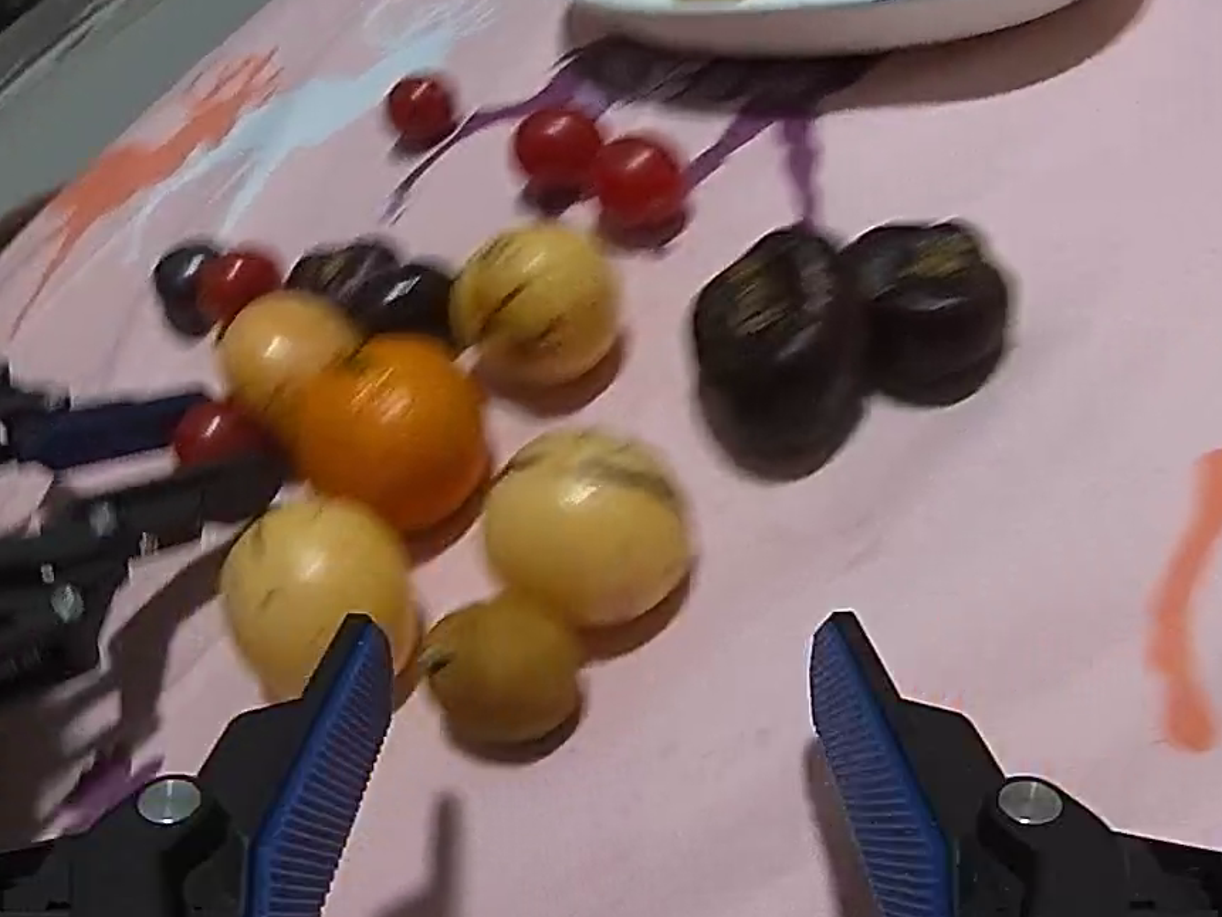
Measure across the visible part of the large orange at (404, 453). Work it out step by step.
True span ≈ 4.2 cm
Opposite edges: (343, 360), (446, 516)
Span in pixels = √((446 - 343)² + (516 - 360)²) = 187 px
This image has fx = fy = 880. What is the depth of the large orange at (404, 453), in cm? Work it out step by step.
Distance from the camera = focal length × true span / span in pixels = 880 × 4.2 / 187 = 19.8 cm
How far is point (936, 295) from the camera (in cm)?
17.3
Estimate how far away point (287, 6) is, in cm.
54.2
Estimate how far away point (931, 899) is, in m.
0.07
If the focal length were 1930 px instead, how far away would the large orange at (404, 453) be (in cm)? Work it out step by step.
Distance from the camera = focal length × true span / span in pixels = 1930 × 4.2 / 187 = 43.3 cm
